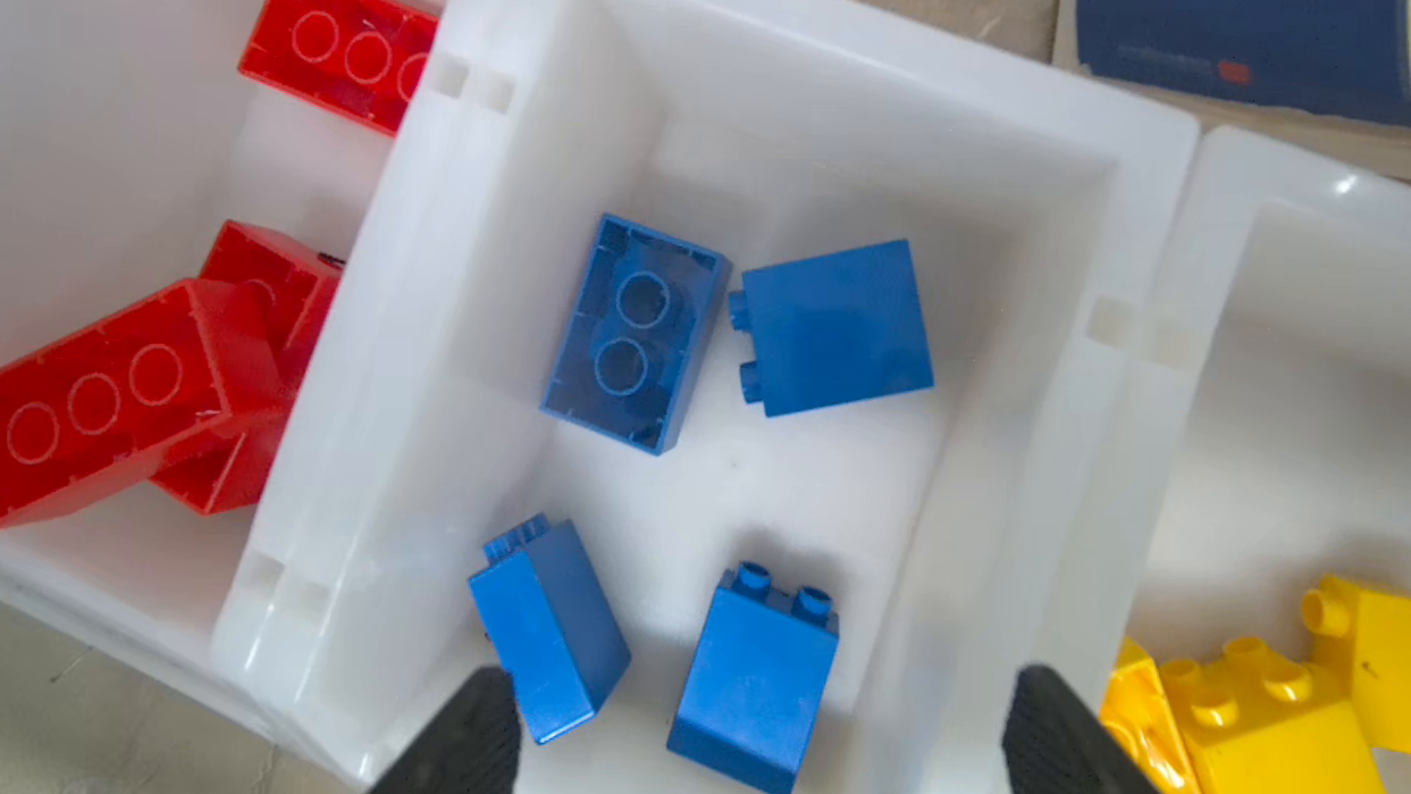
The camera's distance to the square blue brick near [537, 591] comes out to 17.6 cm.
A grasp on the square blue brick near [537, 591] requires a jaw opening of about 2.9 cm.
